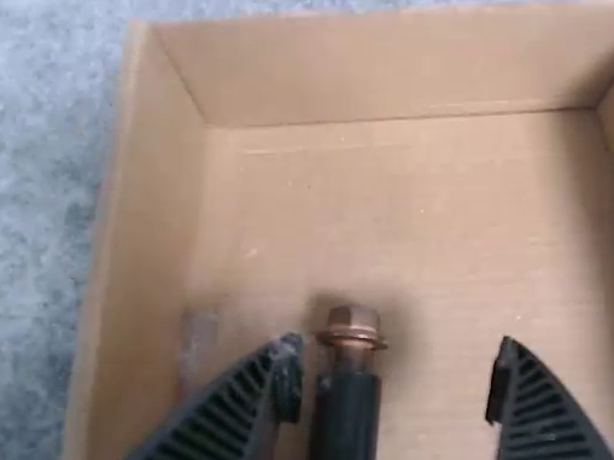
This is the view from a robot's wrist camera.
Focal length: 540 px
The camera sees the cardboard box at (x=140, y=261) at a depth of 14.2 cm.
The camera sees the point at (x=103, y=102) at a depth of 21.2 cm.
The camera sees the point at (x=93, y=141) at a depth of 20.5 cm.
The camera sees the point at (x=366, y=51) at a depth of 15.8 cm.
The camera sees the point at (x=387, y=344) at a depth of 16.1 cm.
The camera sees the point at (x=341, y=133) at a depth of 19.2 cm.
